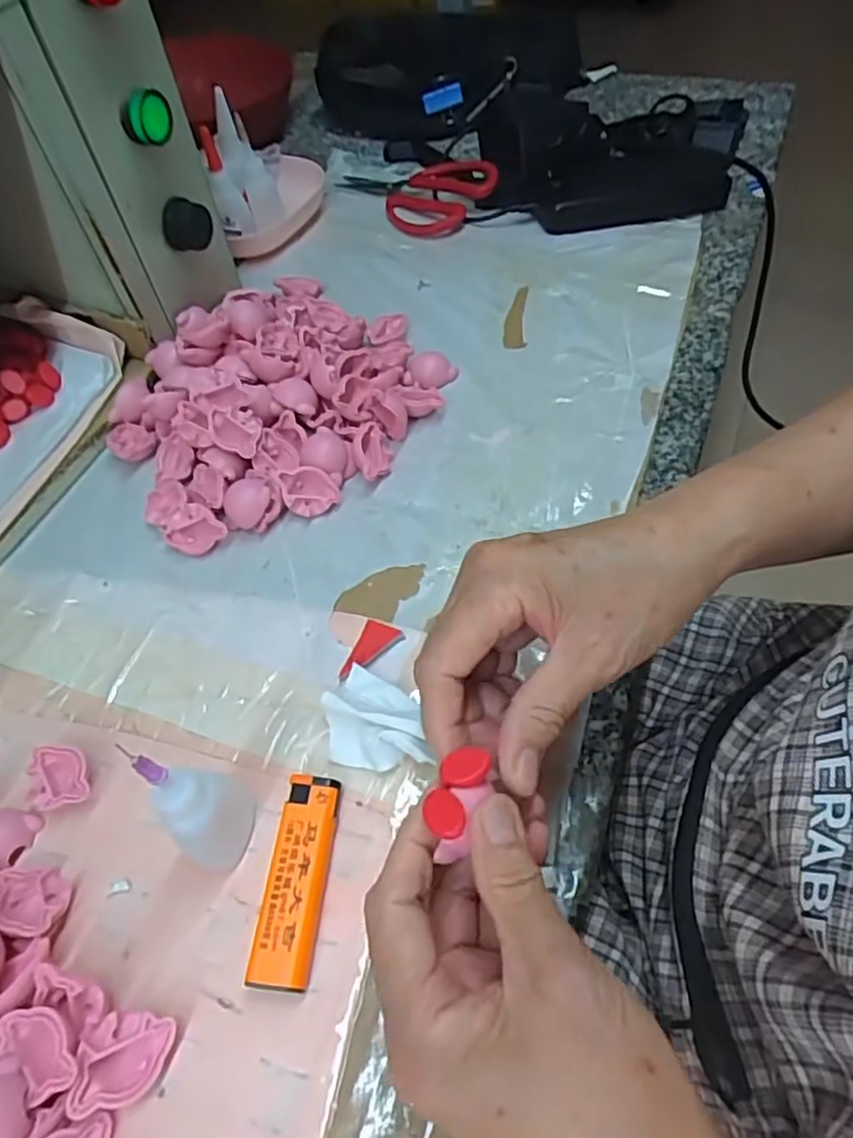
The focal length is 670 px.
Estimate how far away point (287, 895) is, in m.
0.27
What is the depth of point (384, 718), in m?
0.30
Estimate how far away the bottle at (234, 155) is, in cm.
53.3
